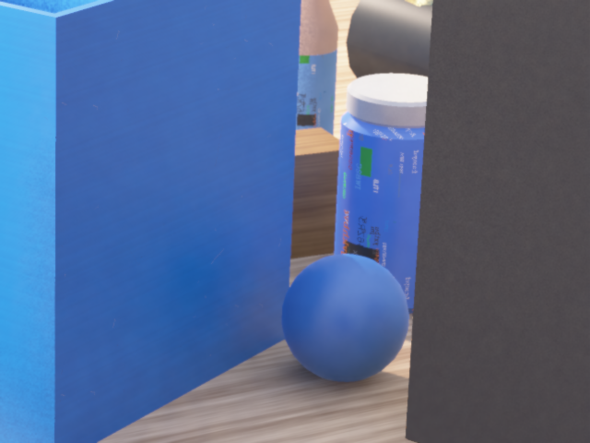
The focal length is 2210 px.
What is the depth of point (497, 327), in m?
0.87
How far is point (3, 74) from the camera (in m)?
1.00
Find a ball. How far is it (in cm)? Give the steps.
Location: (345, 317)
Edge pixels: (345, 254), (345, 381)
Size in the image = 381 - 254 = 127 px
Physical size ≈ 6.6 cm
Distance = focal length * physical size / size in the image = 2210 * 6.6 / 127 = 114.9 cm
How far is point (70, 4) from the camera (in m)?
1.23
